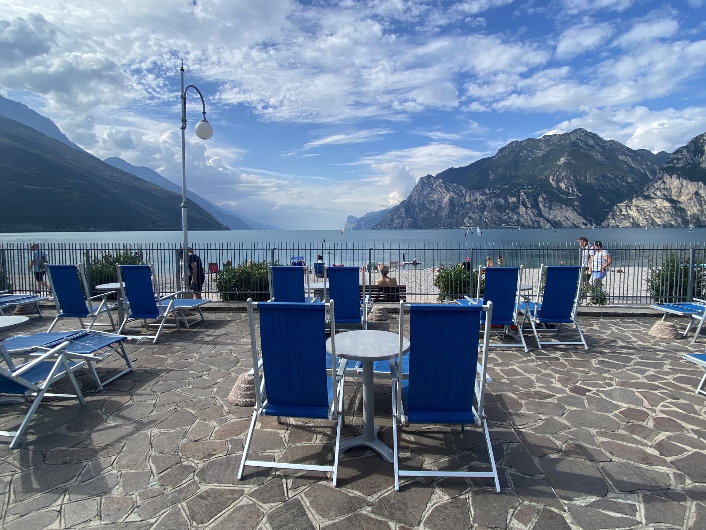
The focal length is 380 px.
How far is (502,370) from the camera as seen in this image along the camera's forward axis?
4767mm

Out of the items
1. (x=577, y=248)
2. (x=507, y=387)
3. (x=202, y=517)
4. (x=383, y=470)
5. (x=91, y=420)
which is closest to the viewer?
(x=202, y=517)

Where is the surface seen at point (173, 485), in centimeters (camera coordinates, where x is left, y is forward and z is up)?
(117, 258, -145)

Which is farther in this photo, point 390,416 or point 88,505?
point 390,416

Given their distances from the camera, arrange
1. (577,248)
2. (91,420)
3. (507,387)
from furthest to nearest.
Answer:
(577,248) → (507,387) → (91,420)

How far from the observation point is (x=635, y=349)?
551cm

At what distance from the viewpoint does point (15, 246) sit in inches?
451

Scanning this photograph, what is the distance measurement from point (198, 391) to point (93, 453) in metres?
1.20

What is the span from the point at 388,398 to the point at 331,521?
68.4 inches

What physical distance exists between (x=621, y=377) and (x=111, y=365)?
622 cm

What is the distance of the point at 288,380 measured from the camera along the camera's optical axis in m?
2.62

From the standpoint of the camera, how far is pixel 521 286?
6.49 metres

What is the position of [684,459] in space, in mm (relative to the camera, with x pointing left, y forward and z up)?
(-2420, 2814, -1416)

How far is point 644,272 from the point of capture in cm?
2502

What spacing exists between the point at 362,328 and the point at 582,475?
381cm

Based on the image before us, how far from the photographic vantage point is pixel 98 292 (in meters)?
9.31

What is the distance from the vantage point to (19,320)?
165 inches

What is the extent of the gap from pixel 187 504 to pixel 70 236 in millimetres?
79582

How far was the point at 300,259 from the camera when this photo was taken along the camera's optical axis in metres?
15.8

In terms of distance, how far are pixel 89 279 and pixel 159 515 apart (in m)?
7.74

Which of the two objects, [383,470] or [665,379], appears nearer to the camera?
[383,470]

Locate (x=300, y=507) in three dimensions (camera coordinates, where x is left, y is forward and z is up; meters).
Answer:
(0.31, 2.37, -1.47)

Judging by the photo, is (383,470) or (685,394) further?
(685,394)
